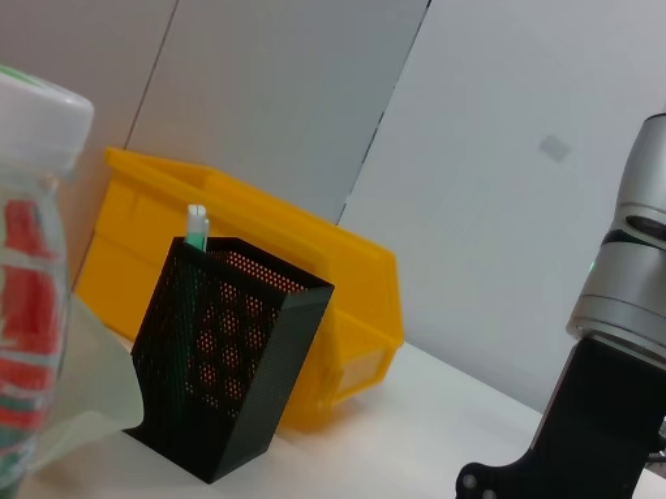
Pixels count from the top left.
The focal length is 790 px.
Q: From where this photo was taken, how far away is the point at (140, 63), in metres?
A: 0.552 metres
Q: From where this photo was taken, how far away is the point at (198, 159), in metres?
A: 0.656 metres
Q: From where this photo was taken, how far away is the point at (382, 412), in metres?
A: 0.622 metres
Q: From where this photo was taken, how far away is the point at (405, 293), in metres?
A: 0.911 metres
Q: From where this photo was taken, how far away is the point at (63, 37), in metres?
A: 0.487 metres
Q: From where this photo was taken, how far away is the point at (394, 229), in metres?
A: 0.915 metres
